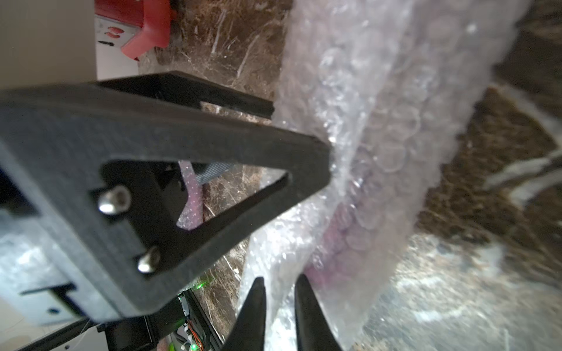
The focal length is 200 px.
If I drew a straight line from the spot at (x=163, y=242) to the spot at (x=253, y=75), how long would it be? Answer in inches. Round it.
6
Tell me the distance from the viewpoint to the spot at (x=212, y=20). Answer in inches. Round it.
8
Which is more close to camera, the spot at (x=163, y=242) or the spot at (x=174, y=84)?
spot at (x=163, y=242)
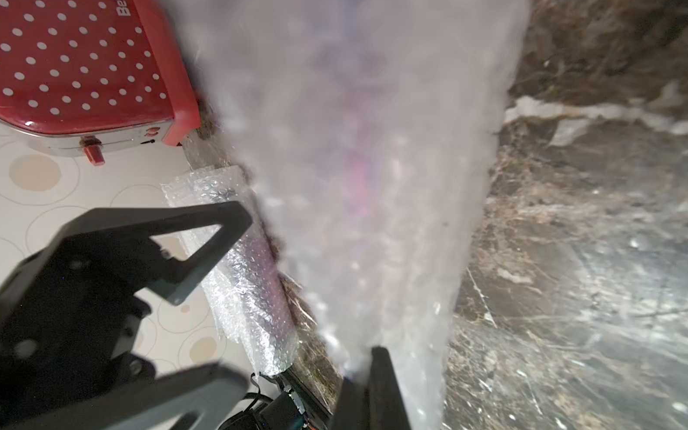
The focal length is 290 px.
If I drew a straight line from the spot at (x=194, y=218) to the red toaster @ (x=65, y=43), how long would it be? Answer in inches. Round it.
12
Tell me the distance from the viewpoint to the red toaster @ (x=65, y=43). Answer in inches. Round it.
12
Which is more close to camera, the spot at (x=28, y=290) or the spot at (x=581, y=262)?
spot at (x=581, y=262)
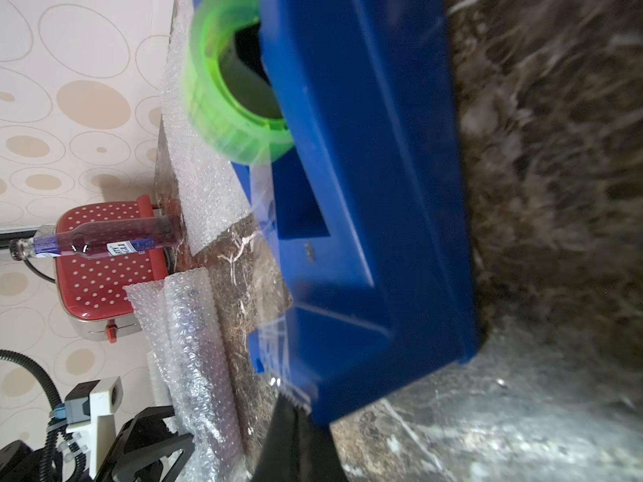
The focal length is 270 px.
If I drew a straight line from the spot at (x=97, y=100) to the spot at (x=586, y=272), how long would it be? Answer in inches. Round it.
25
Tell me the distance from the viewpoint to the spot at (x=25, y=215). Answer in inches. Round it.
24
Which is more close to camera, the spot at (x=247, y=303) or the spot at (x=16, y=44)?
spot at (x=247, y=303)
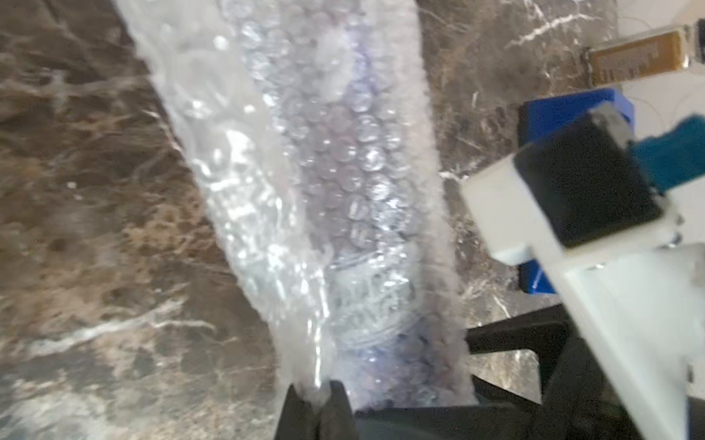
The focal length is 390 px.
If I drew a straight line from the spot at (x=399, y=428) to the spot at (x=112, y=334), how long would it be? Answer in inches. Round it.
4
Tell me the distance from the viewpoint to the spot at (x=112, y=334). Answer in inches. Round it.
5
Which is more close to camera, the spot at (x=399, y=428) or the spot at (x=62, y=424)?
spot at (x=62, y=424)
